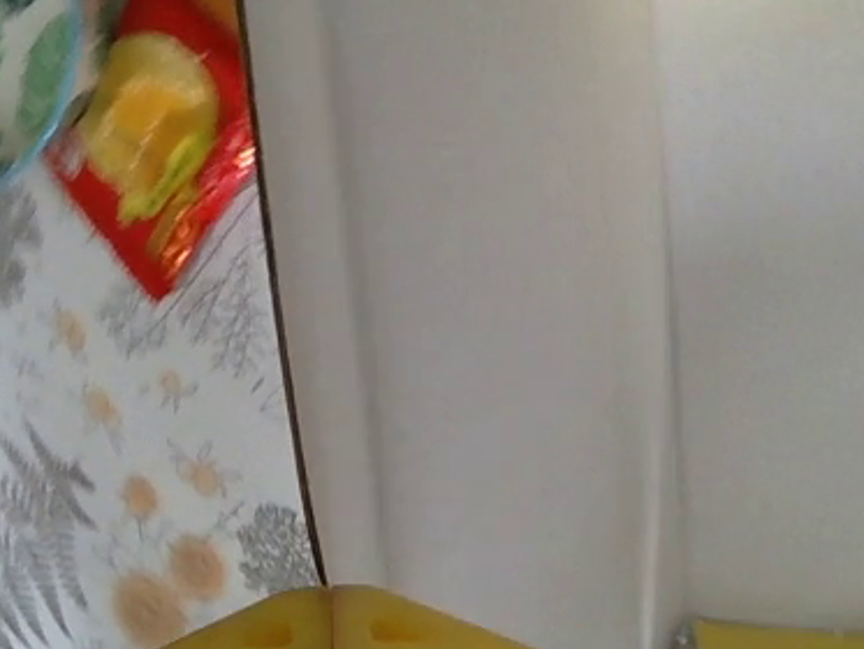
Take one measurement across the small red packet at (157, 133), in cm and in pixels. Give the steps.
Physical span ≈ 6.5 cm
Edges: (96, 90), (238, 190)
Span in the image = √((238 − 96)² + (190 − 90)²) = 174 px
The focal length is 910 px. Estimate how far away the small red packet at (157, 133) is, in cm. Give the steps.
Depth = focal length × physical span / span in the image = 910 × 6.5 / 174 = 34.0 cm
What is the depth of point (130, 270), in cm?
35.5
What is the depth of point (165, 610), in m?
0.40
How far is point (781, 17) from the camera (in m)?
0.23
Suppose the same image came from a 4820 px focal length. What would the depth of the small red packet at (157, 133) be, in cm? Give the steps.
Depth = focal length × physical span / span in the image = 4820 × 6.5 / 174 = 180.1 cm
